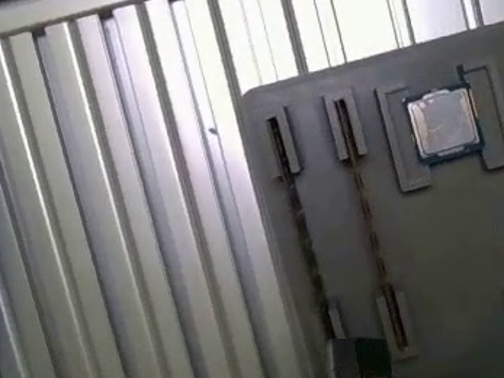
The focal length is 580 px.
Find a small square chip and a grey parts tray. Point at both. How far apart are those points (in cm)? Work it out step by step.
Small square chip: pixel (443, 118), depth: about 30.2 cm
Grey parts tray: pixel (472, 226), depth: about 31.7 cm
Offset across the image: about 6.1 cm
Depth offset = 31.7 - 30.2 = 1.5 cm
Total distance = sqrt(offset across the image^2 + depth offset^2) = sqrt(6.1^2 + 1.5^2) = 6.3 cm
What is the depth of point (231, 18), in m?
0.318
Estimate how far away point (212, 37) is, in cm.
31.9
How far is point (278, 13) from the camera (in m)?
0.317
